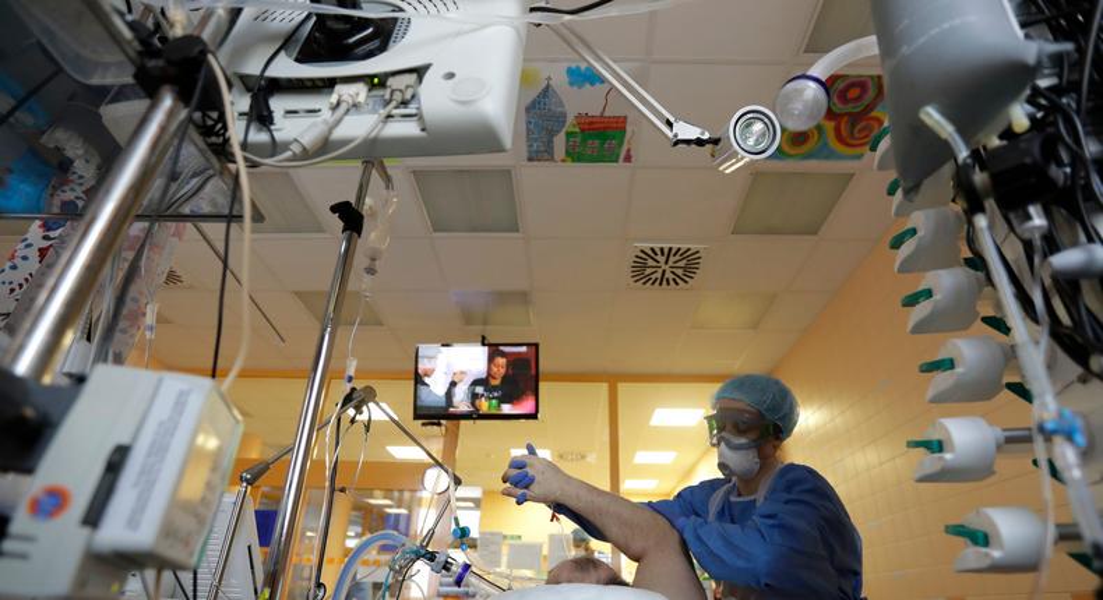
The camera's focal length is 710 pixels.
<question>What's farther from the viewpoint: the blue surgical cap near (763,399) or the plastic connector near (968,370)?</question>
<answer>the blue surgical cap</answer>
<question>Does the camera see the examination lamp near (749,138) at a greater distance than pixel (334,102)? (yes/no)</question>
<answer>yes</answer>
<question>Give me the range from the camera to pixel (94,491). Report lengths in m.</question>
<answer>0.636 metres</answer>
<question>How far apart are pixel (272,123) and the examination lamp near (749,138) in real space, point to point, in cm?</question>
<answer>76.4 centimetres</answer>
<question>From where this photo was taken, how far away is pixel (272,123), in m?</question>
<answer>0.974 metres</answer>
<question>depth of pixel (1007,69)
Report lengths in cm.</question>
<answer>81.2 centimetres</answer>
